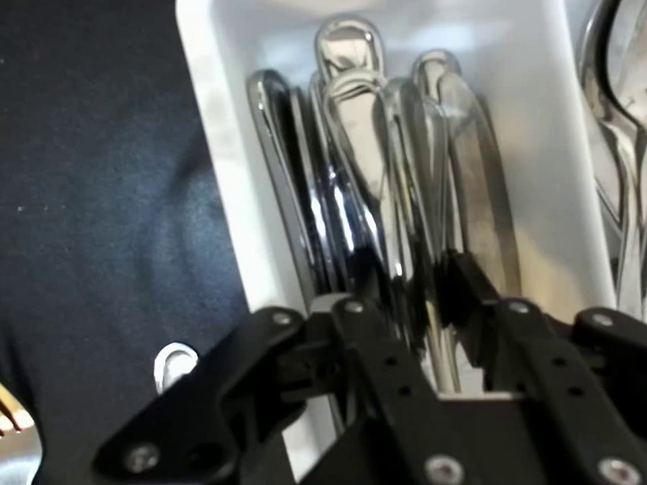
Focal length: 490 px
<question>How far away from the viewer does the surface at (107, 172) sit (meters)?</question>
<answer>0.176</answer>
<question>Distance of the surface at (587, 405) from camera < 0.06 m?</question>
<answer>No</answer>
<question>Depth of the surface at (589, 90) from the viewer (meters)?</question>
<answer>0.165</answer>
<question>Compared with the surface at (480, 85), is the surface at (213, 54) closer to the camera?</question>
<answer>Yes</answer>
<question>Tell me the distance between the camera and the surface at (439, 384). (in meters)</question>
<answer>0.158</answer>
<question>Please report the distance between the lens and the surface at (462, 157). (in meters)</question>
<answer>0.154</answer>
